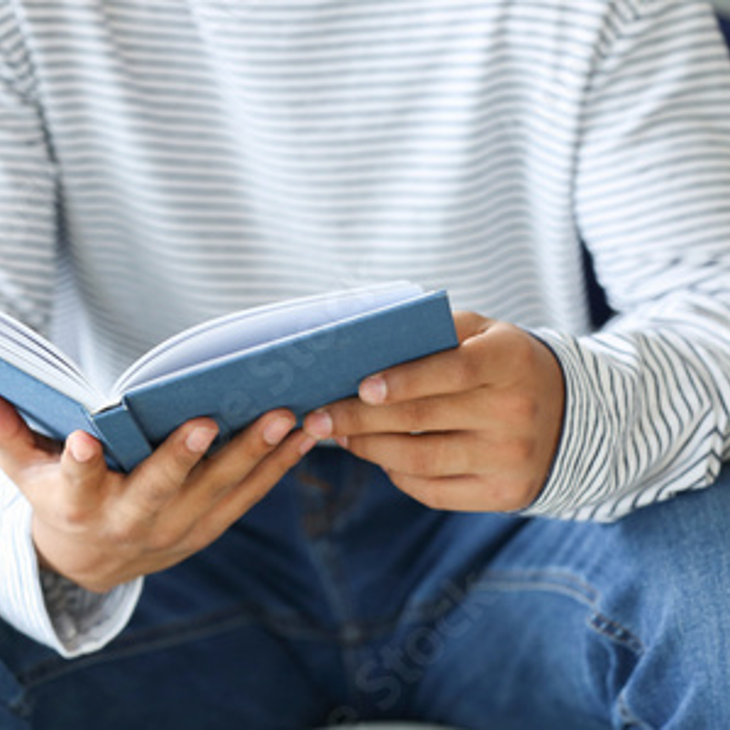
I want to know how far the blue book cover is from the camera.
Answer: 80.2 cm
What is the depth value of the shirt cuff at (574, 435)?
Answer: 91.8 cm
